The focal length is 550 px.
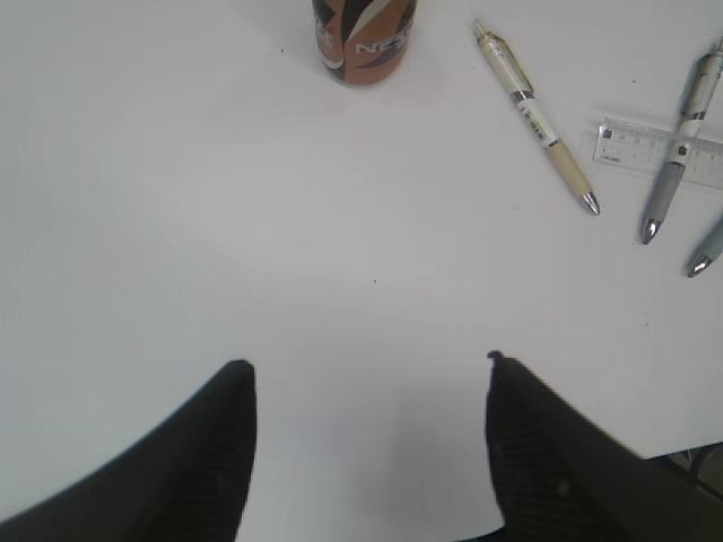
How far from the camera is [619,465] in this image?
0.257 ft

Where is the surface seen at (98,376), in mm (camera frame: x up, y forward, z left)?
(-77, 351, 165)

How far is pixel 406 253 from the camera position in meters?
0.36

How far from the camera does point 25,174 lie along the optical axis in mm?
355

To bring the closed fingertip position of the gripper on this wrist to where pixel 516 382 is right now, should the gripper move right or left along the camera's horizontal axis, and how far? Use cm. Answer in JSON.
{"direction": "right", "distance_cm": 2.7}

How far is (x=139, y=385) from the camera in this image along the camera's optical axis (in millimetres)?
351

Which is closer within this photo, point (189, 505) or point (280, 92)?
point (189, 505)

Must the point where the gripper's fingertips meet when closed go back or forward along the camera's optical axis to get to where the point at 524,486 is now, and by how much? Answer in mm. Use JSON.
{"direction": "back", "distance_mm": 24}

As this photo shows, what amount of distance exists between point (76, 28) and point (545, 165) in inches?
12.47

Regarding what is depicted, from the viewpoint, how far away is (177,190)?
14.11 inches

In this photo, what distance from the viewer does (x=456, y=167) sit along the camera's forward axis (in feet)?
1.20

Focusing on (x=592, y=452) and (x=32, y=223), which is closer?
(x=592, y=452)

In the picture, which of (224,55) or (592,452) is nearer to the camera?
(592,452)

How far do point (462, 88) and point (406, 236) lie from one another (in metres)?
0.10

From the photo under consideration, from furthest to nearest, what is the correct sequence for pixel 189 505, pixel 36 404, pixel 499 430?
1. pixel 36 404
2. pixel 499 430
3. pixel 189 505

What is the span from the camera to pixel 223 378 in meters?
0.11

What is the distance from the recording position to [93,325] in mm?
352

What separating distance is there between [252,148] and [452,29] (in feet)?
0.50

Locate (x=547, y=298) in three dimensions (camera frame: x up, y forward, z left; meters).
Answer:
(-0.030, 0.364, -0.120)

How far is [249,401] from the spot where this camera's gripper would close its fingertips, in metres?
0.03

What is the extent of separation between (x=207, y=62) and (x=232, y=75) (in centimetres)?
1.8

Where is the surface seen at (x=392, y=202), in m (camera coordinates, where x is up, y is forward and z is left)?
(0.033, 0.363, -0.019)

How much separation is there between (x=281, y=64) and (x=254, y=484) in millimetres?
269

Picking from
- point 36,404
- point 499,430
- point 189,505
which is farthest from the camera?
point 36,404

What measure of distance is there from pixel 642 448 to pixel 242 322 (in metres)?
0.27

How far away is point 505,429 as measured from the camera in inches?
4.18

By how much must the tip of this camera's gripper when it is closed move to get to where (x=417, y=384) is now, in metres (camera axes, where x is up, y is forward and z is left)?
(-0.053, 0.237, -0.033)
